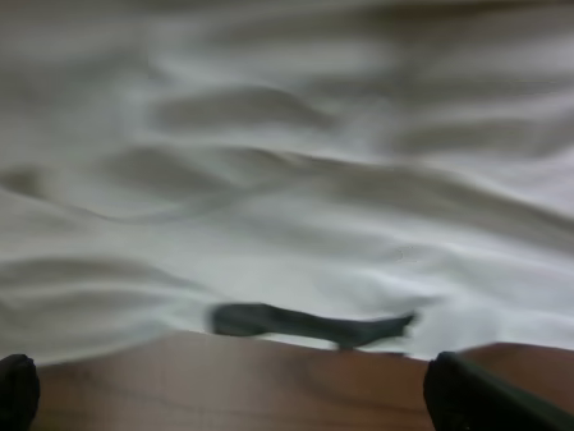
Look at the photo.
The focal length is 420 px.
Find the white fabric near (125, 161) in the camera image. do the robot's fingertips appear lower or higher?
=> Lower
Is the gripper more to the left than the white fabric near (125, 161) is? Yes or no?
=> No
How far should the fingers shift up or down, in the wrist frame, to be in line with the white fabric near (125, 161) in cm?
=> 3.0 up
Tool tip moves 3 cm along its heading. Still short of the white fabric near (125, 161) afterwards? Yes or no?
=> Yes
